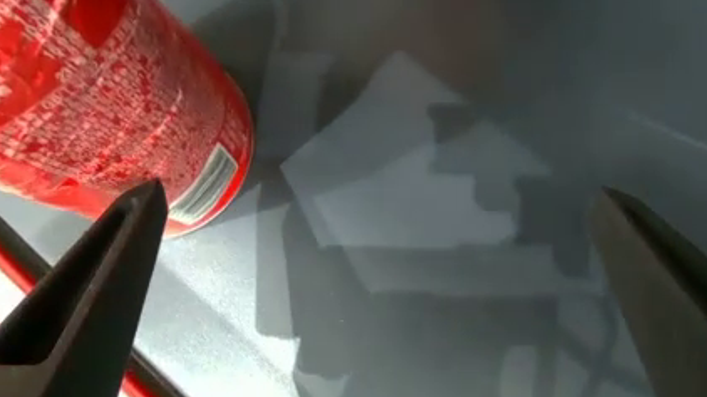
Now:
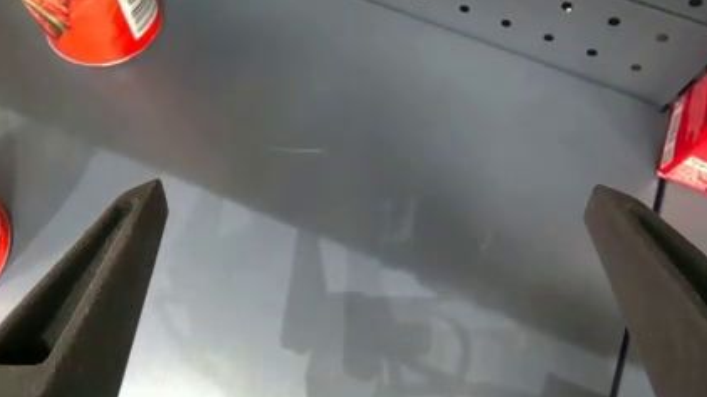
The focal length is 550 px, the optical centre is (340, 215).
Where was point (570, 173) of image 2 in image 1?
out of view
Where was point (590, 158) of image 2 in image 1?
out of view
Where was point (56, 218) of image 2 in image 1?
[312, 143]
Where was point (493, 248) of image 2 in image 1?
out of view
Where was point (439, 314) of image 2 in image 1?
out of view
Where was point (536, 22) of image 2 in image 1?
out of view
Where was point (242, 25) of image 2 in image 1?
out of view
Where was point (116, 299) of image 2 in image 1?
on the gripper
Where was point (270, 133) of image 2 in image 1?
[648, 94]
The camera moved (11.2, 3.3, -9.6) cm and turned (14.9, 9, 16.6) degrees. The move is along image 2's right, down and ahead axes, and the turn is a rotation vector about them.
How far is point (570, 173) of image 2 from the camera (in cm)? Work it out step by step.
Same point in image 1: out of view, so can't triangulate
Estimated depth ≈ 31.0 cm
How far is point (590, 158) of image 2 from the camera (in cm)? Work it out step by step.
Same point in image 1: out of view, so can't triangulate
Estimated depth ≈ 31.1 cm
